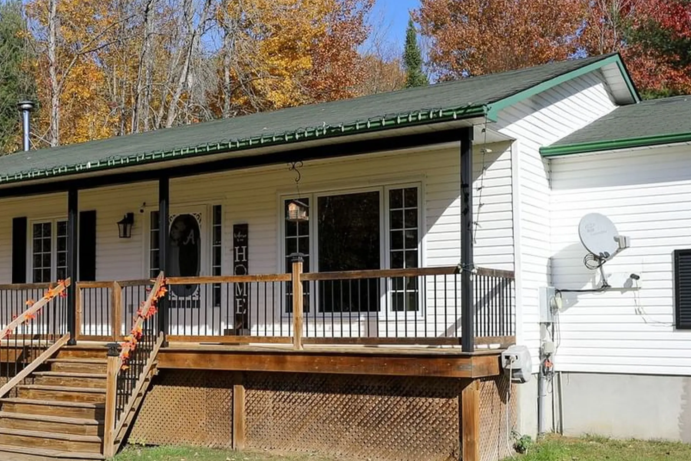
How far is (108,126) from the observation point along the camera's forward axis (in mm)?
30759

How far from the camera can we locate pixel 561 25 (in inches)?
1366

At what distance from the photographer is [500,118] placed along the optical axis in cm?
1186

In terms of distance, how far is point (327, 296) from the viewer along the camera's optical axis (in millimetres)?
13282

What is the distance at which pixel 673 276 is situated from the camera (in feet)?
41.5

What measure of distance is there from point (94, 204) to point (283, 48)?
1492 cm

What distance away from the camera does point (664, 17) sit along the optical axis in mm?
28687

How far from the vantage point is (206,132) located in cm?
1517

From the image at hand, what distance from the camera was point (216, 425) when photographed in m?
12.3

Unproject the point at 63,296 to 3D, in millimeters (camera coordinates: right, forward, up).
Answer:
(-4423, 14931, -1036)

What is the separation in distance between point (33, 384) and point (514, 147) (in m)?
7.03

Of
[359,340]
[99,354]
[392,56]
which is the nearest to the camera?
[359,340]

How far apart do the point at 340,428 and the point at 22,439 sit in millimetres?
3969

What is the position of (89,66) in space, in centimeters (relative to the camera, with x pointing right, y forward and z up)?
(-828, 3088, 534)

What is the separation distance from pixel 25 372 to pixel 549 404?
275 inches

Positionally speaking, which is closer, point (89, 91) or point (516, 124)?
point (516, 124)

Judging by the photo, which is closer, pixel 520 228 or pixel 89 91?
pixel 520 228

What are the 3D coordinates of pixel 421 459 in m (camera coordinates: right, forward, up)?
(0.82, 10.94, -2.52)

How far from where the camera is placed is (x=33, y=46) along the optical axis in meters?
34.0

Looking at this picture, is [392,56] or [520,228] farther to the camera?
[392,56]

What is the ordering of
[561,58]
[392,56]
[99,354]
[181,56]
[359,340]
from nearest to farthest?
[359,340] < [99,354] < [181,56] < [561,58] < [392,56]

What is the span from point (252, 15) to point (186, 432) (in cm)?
1879

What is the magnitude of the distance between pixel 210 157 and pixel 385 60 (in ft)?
104
